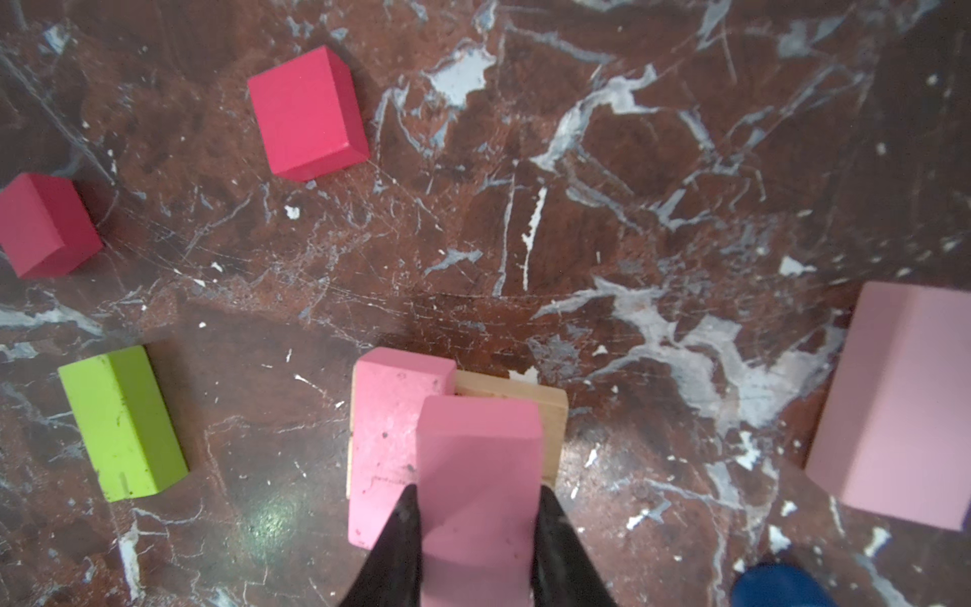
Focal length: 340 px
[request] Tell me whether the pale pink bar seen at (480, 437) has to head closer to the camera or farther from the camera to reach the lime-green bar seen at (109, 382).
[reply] Farther
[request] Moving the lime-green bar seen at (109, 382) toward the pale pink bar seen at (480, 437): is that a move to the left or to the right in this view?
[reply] Right
